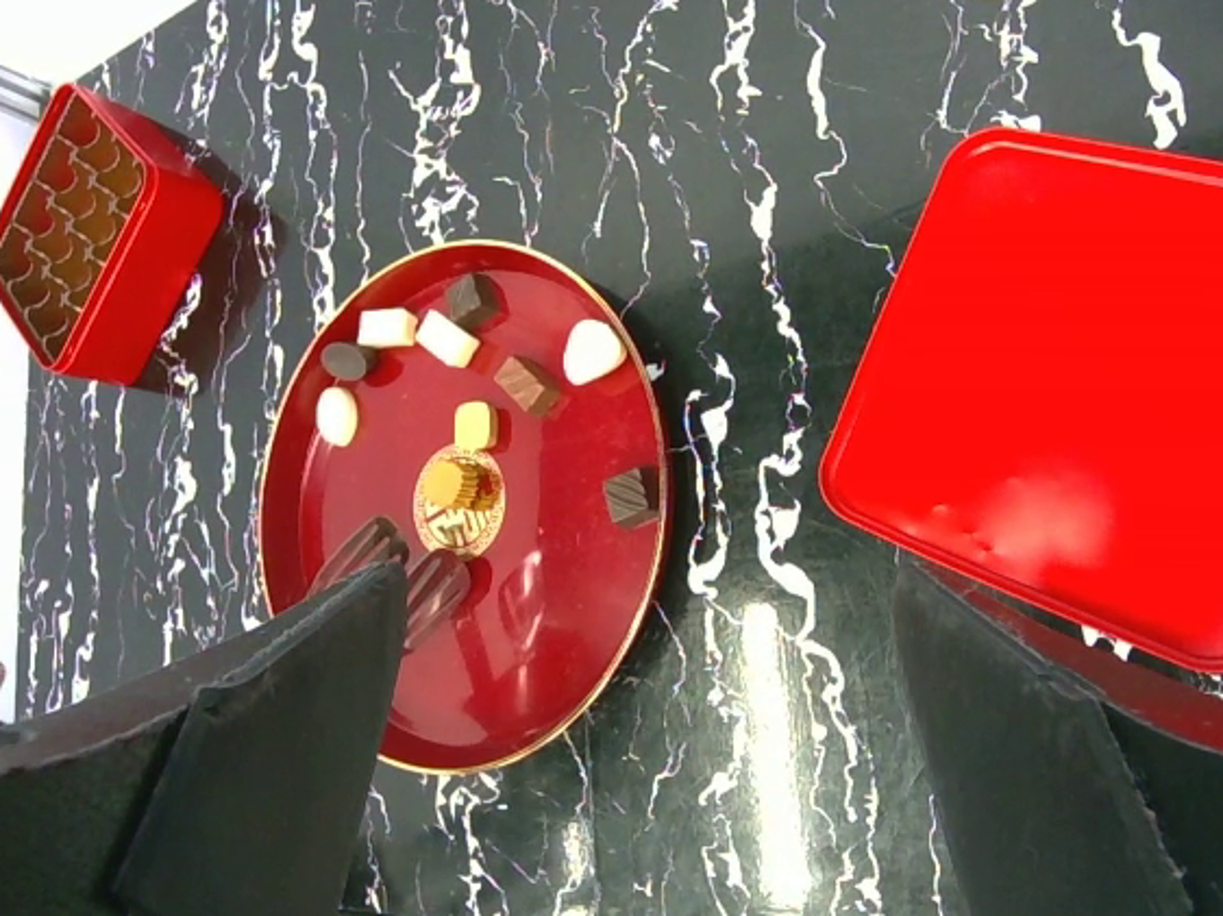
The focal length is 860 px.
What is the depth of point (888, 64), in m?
0.410
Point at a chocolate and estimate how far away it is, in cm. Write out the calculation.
Position in the image: (629, 494)
Opposite edges: (607, 506), (658, 489)
Apparent size = √((658 - 607)² + (506 - 489)²) = 54 px
Real size ≈ 2.8 cm
Depth = focal length · real size / apparent size = 860 · 2.8 / 54 = 44.6 cm
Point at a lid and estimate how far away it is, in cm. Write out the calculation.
Position in the image: (1093, 410)
Opposite edges: (1030, 602), (1213, 164)
Apparent size = √((1213 - 1030)² + (602 - 164)²) = 475 px
Real size ≈ 18.9 cm
Depth = focal length · real size / apparent size = 860 · 18.9 / 475 = 34.2 cm
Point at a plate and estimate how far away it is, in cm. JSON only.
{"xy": [538, 638], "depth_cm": 46.6}
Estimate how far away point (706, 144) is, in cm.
45.4
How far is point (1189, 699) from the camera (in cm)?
8.6
